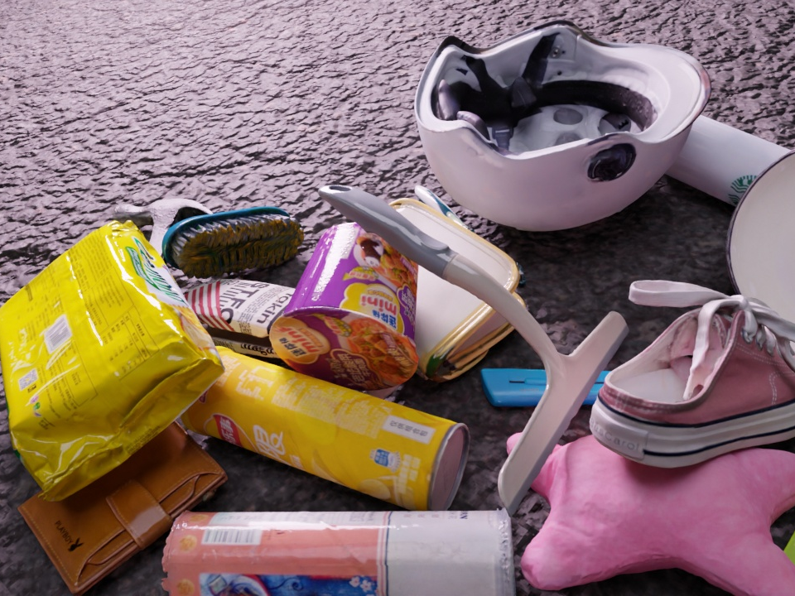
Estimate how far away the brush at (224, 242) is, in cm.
74.4
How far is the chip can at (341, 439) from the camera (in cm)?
56.5
